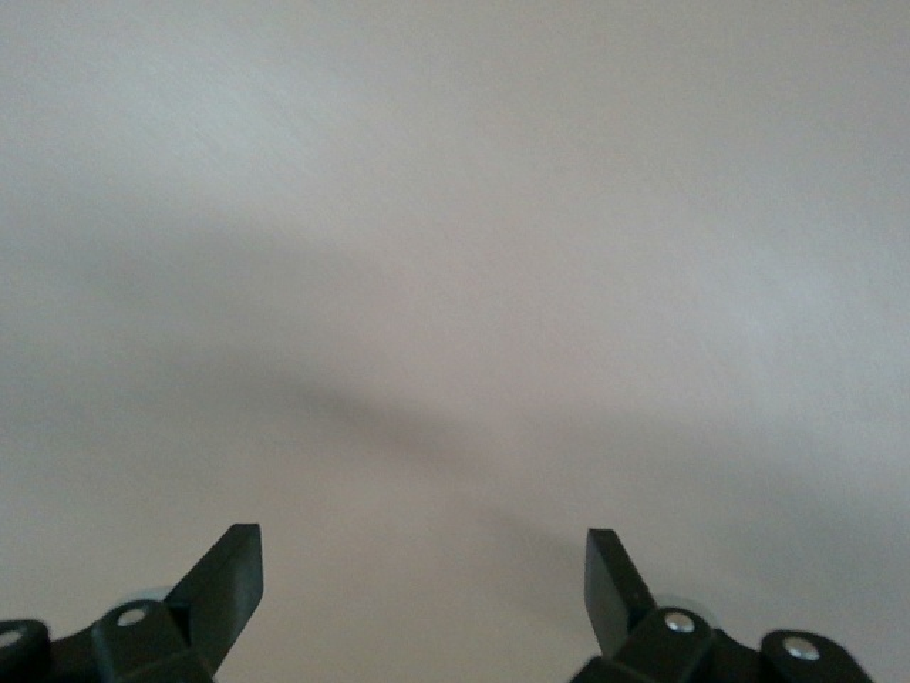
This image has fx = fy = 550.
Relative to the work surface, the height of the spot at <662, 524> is 0 millimetres.
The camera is 266 millimetres above the work surface.
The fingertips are 112 millimetres off the work surface.
